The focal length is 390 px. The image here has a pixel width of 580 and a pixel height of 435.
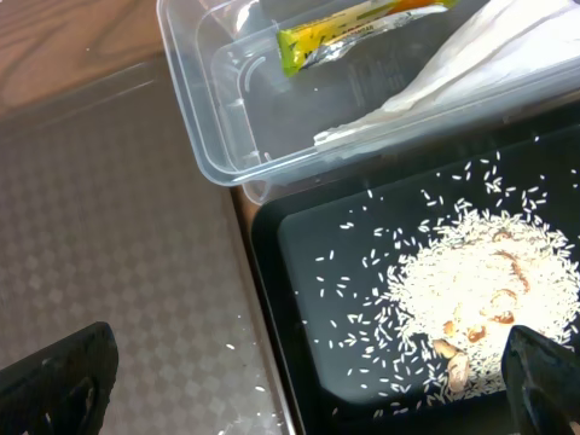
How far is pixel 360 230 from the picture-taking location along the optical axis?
300mm

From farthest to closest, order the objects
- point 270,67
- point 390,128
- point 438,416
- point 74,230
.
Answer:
point 74,230 → point 270,67 → point 438,416 → point 390,128

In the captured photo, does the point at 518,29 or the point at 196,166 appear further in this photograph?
the point at 196,166

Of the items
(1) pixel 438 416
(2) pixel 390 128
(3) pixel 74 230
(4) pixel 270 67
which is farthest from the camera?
(3) pixel 74 230

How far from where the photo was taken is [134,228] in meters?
0.342

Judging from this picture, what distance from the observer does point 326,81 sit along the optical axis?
12.27 inches

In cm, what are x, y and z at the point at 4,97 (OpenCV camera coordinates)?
(-27.1, -11.5, 37.9)

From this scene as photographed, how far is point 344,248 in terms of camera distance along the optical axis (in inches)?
11.89

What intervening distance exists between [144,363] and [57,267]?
0.386 feet

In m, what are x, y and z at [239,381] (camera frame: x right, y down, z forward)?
(-0.040, 0.131, 0.314)

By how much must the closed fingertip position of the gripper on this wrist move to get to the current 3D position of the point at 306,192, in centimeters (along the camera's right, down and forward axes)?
(0.9, -5.3, 20.5)

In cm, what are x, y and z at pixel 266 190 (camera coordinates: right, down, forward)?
(-1.8, -2.2, 31.7)

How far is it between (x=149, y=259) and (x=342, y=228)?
0.166 metres

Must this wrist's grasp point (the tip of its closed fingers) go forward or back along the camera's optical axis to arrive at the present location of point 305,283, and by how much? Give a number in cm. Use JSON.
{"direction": "forward", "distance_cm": 21.2}

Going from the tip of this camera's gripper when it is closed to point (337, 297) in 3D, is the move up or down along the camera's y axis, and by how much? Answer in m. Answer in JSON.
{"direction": "down", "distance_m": 0.027}

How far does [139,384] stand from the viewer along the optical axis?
13.11 inches

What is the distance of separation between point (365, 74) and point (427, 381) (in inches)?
9.34

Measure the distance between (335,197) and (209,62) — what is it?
0.446ft

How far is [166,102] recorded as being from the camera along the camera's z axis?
0.342 metres

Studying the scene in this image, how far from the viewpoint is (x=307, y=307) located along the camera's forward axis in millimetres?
306

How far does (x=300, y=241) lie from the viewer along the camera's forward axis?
0.310m

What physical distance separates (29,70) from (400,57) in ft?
1.116

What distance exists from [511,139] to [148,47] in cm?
31.0

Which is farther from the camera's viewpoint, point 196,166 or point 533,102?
point 196,166

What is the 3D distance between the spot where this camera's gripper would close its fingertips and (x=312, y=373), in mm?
223

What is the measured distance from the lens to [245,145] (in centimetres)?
32.1

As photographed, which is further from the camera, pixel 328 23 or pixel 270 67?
pixel 270 67
